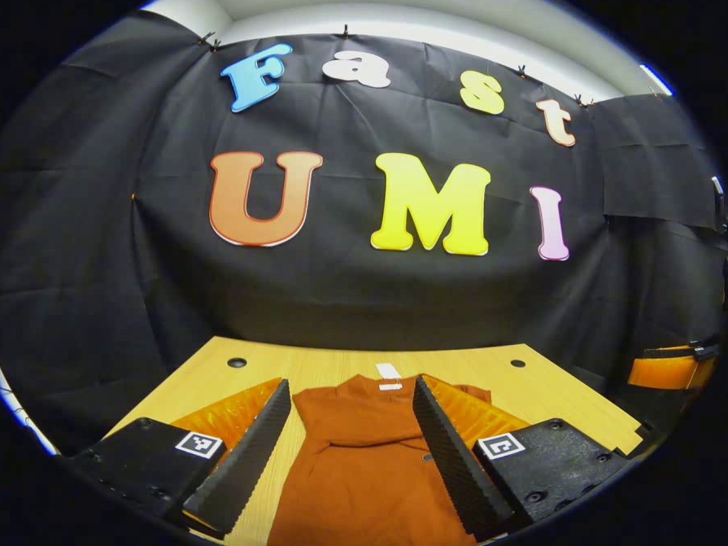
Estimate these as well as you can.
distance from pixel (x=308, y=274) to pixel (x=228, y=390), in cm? about 41.4 centimeters
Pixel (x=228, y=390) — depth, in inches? about 20.8 inches
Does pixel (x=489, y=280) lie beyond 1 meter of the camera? no
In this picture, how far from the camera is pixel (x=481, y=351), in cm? about 81.9 centimeters
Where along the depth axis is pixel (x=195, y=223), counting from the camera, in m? about 0.604 meters
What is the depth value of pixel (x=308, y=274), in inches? about 27.0 inches
